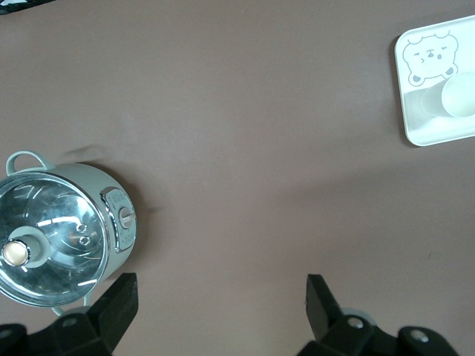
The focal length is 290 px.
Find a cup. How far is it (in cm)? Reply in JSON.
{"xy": [450, 98], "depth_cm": 52.5}
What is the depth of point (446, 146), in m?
0.571
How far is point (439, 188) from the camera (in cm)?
58.2
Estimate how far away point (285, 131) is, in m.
0.579
